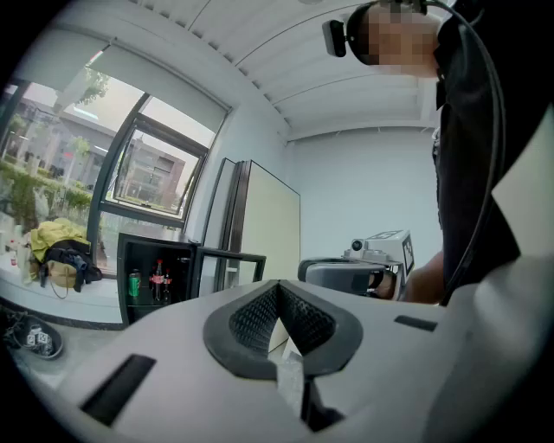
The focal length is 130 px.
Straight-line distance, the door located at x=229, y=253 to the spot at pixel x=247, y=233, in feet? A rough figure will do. 1 ft.
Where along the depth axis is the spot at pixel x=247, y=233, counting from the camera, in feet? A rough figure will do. 3 ft.
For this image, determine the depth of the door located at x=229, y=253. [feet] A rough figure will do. 2 ft.
